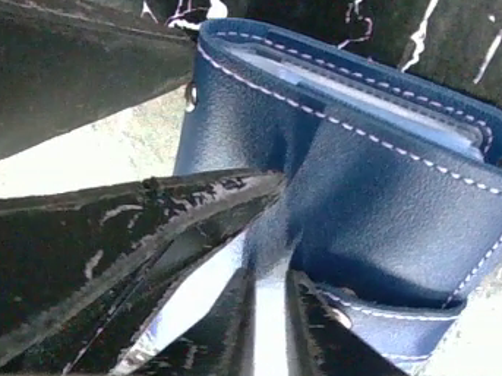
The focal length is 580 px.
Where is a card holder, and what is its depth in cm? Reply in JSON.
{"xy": [398, 211], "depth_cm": 12.2}
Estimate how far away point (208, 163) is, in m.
0.132
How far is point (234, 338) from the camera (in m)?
0.098
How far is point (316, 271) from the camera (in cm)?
13.9
